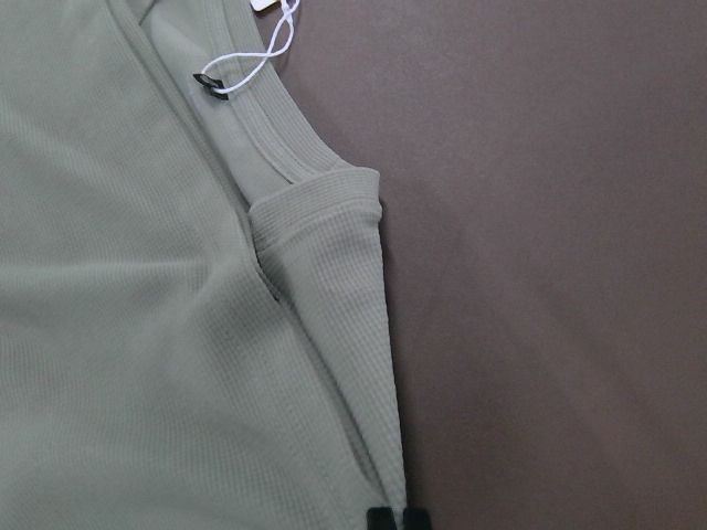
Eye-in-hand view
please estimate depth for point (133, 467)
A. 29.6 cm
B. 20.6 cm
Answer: B
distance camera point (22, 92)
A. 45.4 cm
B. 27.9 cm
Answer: B
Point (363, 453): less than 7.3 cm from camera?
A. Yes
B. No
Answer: B
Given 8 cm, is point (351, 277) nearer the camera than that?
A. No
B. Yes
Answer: A
